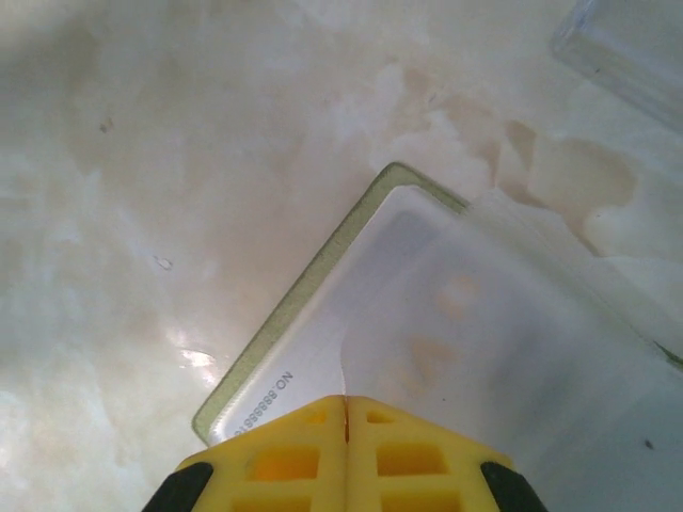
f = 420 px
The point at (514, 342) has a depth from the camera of 4.5 inches.
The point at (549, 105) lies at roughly 4.9 inches from the camera.
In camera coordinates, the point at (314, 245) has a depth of 5.2 inches.
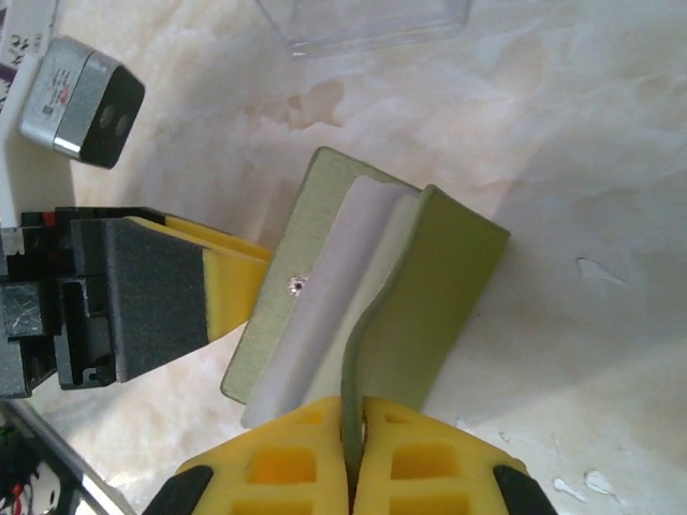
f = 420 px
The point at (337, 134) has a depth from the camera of 8.7 inches.
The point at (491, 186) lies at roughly 6.8 inches from the camera.
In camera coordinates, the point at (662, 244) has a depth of 5.5 inches.
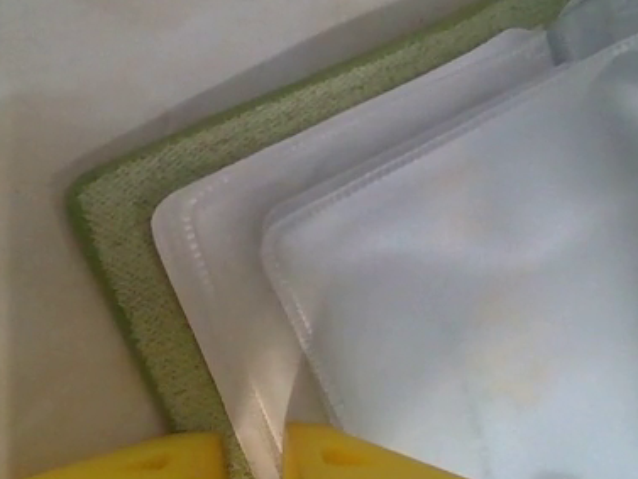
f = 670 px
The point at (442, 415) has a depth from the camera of 4.1 inches.
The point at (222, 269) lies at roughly 3.3 inches from the camera.
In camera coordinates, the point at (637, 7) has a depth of 4.5 inches.
